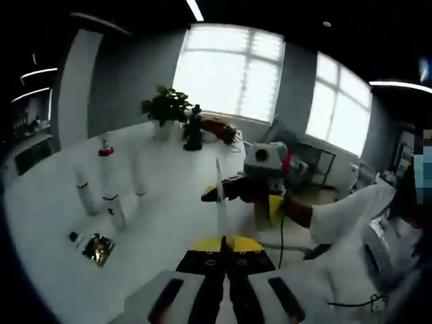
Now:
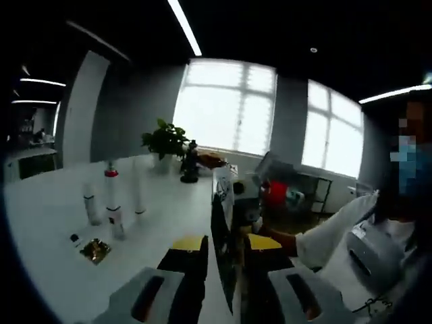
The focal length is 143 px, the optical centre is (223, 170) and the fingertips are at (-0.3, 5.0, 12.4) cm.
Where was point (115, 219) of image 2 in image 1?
[113, 208]
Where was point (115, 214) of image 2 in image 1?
[113, 203]
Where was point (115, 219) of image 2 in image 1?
[114, 209]
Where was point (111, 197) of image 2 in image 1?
[106, 185]
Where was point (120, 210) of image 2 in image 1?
[118, 198]
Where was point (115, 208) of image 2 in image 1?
[112, 197]
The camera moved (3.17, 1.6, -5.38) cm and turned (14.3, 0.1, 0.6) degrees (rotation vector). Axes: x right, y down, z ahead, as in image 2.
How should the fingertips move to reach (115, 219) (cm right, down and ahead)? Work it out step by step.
In image 1: (113, 208)
Lens distortion: too large to triangulate
Estimated depth: about 23.5 cm
Right of the camera: about -23.8 cm
Down from the camera: about 10.8 cm
Offset = (right, down, depth) - fingertips = (-23.8, 10.8, 23.5) - (-0.3, 5.0, 12.4) = (-23.5, 5.8, 11.1) cm
Between the fingers? no
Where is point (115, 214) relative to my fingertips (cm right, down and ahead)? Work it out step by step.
In image 1: (113, 203)
Lens distortion: too large to triangulate
Estimated depth: about 23.5 cm
Right of the camera: about -23.5 cm
Down from the camera: about 9.6 cm
Offset = (right, down, depth) - fingertips = (-23.5, 9.6, 23.5) - (-0.3, 5.0, 12.4) = (-23.2, 4.6, 11.1) cm
Between the fingers? no
